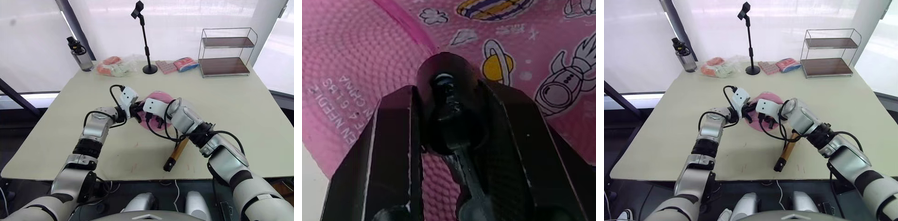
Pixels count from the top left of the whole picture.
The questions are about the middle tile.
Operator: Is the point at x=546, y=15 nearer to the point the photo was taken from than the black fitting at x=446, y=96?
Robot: no
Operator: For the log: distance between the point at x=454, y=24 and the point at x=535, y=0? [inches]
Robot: 1 inch
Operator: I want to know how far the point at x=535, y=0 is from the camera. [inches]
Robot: 4 inches
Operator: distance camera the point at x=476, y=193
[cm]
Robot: 10 centimetres
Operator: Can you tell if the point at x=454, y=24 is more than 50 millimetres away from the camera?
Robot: yes
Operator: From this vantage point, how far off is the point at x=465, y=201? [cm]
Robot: 10 centimetres
